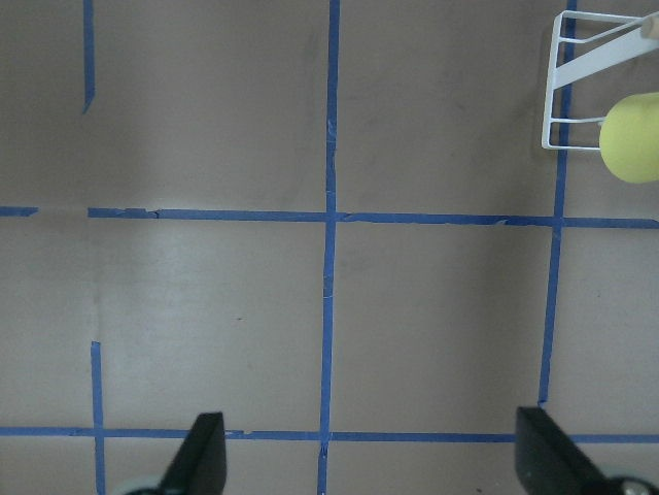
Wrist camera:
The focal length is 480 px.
Quick one: depth of point [350, 146]?
Answer:
49 centimetres
What's the distance between point [112, 452] and point [465, 461]?
Answer:
39 centimetres
Report the depth value at point [616, 319].
Answer:
51 centimetres
is point [113, 425] further away than 100 centimetres from cam
Answer:
nope
Tell me the distance from the viewpoint to point [112, 452].
Answer:
52 centimetres
